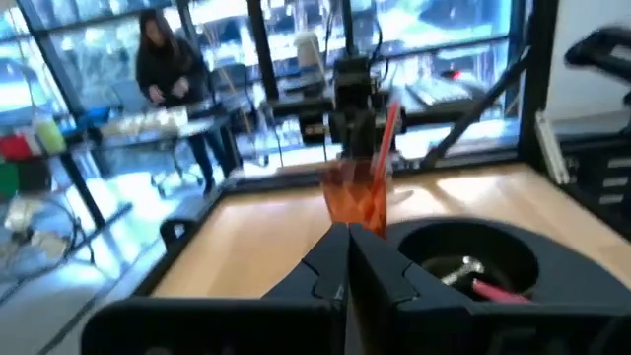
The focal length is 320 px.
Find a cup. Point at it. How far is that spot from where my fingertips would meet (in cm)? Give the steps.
Where the fingertips would meet: at (348, 236), depth ≈ 11.0 cm
Cup: at (356, 192), depth ≈ 42.2 cm
Forward = object depth − fingertip depth = 42.2 − 11.0 = 31.2 cm
Right of the fingertips ≈ 4.0 cm
Down from the fingertips ≈ -0.3 cm
Straight-line distance = √(forward² + right² + down²) = √(31.2² + 4.0² + (-0.3)²) = 31.5 cm
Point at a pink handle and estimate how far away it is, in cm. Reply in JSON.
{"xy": [494, 294], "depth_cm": 33.7}
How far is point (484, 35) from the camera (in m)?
3.33
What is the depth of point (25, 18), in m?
3.22
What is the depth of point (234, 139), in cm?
281.6
